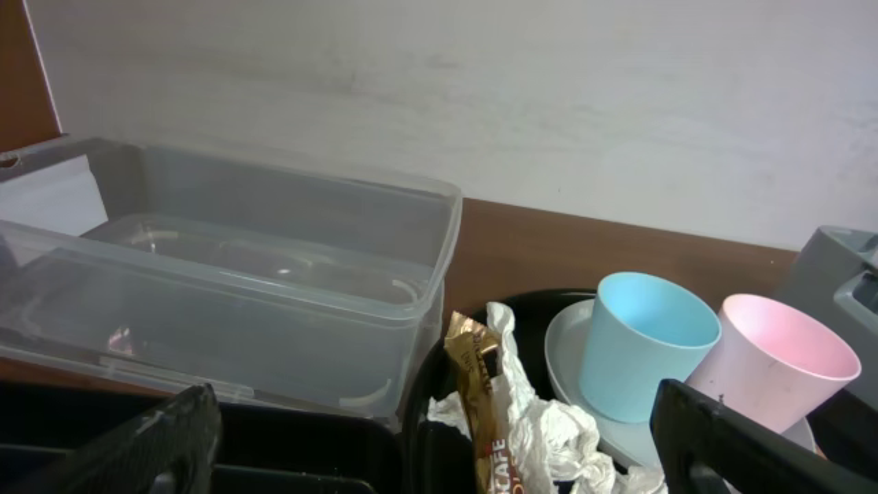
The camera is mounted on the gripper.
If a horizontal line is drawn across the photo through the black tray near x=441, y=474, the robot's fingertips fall above it.
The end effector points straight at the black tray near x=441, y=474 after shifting 1 millimeter to the right and 161 millimeters down.
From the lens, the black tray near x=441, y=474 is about 260 millimeters away.
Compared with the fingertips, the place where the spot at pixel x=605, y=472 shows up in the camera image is lower.
